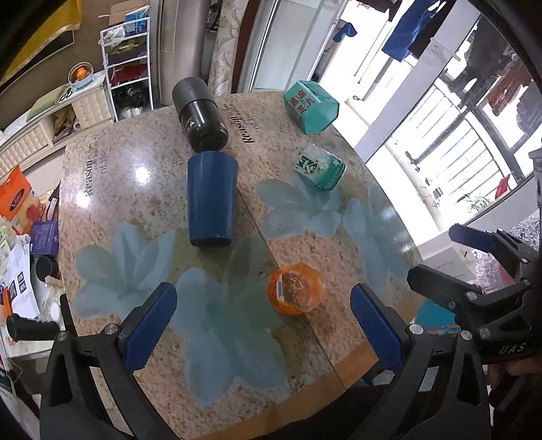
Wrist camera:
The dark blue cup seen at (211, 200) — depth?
0.239 metres
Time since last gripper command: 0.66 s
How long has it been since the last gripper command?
0.66 s
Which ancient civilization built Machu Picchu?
The Inca
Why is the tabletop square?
The tabletop isn't square; it has a curved, round edge.
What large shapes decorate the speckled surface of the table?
It has large grey-green flower or petal shapes on it.
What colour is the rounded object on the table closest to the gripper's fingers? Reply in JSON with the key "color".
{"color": "orange"}
